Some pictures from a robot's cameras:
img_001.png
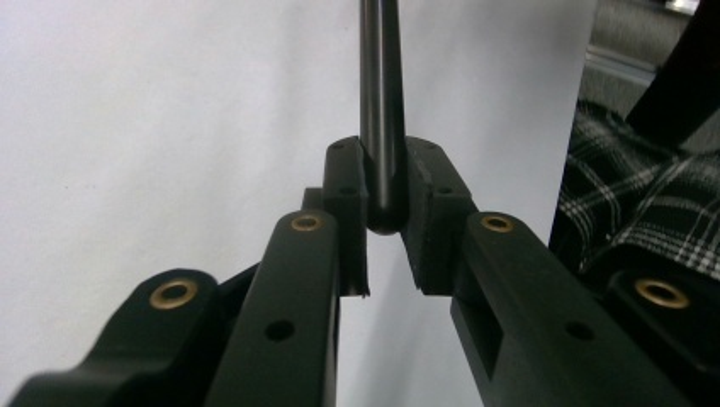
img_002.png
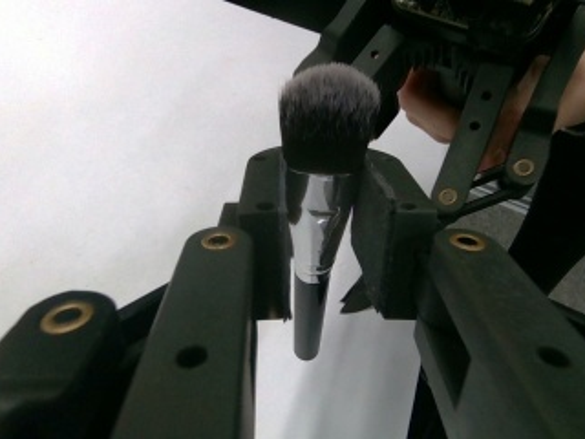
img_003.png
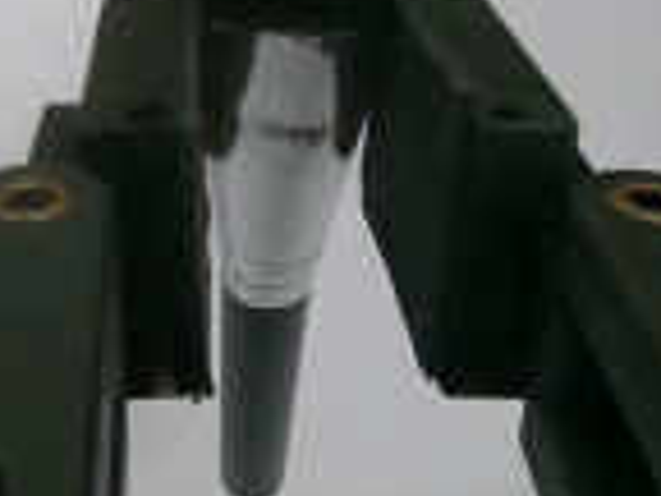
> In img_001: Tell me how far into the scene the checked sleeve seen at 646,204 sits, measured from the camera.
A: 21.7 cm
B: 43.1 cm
A
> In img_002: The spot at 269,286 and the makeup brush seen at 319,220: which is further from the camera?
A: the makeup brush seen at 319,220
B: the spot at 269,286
A
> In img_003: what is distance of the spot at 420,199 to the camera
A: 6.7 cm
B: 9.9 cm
B
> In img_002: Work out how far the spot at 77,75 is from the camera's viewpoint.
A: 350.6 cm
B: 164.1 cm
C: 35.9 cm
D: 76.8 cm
C
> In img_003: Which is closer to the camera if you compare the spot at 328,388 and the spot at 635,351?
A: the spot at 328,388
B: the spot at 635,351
B
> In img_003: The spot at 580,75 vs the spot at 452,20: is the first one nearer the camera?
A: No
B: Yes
A
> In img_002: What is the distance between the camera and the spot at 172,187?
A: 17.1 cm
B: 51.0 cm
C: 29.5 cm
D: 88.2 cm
C
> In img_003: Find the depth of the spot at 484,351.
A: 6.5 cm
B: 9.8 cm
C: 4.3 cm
B
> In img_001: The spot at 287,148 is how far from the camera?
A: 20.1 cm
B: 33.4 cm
A
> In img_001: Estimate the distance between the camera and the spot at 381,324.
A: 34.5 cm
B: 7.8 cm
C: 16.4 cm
C
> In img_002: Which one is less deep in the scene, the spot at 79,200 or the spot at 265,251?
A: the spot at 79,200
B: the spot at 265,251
B
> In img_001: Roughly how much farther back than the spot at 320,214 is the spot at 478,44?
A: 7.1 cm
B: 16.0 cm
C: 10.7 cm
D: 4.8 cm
B
